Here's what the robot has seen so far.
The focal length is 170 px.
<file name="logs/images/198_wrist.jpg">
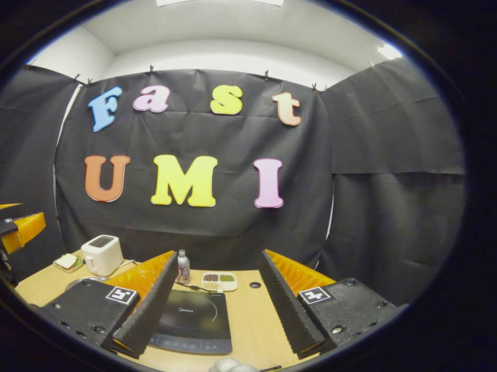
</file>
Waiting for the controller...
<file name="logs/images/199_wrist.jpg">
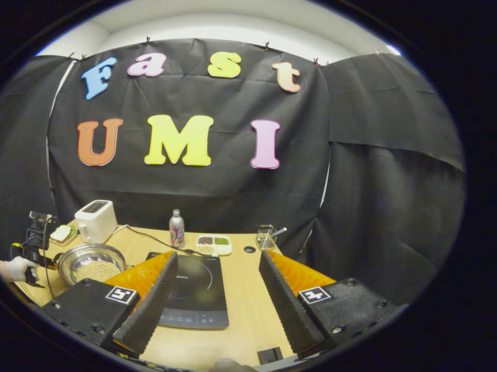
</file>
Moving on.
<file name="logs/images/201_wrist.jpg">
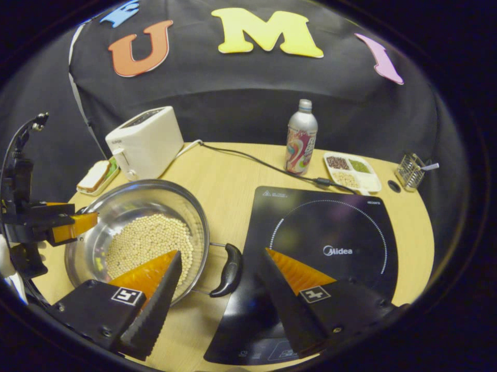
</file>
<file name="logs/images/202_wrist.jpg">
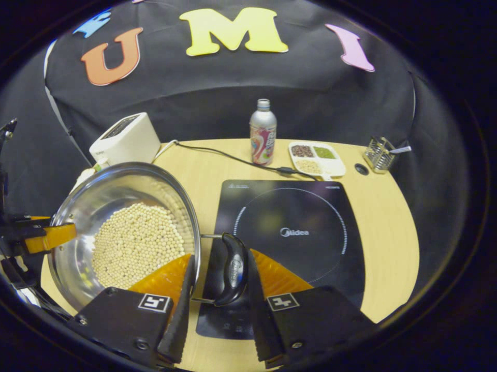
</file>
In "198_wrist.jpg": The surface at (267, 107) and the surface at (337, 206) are 0.798m apart.
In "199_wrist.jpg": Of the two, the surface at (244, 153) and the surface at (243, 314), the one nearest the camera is the surface at (243, 314).
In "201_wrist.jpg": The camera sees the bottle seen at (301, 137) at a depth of 0.345m.
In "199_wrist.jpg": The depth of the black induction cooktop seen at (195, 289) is 0.378m.
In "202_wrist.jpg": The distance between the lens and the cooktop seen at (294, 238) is 0.265m.
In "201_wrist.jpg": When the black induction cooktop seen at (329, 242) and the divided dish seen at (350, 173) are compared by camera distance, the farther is the divided dish.
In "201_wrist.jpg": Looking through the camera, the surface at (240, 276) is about 0.181m away.
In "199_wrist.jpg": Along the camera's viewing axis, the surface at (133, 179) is 0.749m out.
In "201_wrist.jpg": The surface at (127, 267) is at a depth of 0.195m.
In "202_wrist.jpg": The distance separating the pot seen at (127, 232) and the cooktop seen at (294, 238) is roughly 0.265m.
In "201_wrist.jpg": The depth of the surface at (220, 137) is 0.631m.
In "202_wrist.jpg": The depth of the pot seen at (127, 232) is 0.190m.
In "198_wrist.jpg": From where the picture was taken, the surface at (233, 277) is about 0.691m away.
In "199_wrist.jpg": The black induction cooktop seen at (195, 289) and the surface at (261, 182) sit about 0.684m from each other.
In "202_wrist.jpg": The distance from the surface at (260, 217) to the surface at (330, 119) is 0.567m.
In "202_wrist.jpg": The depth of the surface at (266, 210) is 0.313m.
